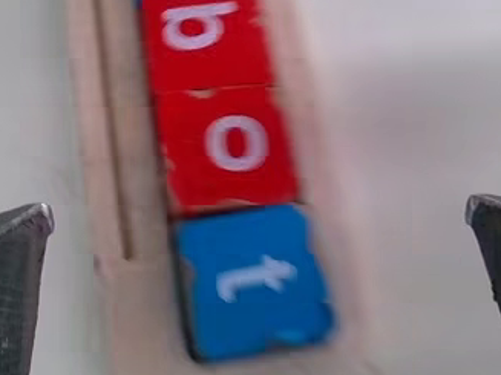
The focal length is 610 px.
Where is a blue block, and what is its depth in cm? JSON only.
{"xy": [252, 273], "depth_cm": 13.8}
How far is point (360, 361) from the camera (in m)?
0.137
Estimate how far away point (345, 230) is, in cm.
14.6
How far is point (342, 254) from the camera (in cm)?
14.4
